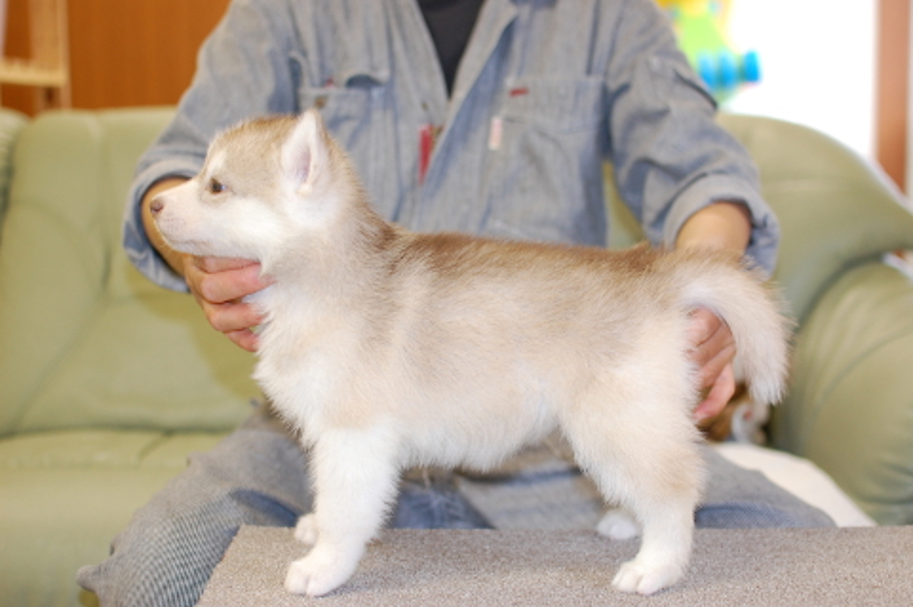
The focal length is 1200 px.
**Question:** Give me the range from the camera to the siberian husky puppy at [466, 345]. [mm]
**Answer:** 764 millimeters.

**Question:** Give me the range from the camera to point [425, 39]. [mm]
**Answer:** 1089 millimeters.

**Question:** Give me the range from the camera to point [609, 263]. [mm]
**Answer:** 788 millimeters.

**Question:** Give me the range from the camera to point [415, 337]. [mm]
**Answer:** 769 millimeters.

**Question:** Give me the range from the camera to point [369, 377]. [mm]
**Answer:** 758 millimeters.

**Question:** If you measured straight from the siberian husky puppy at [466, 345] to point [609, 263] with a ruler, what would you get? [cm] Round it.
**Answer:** 11 centimeters.

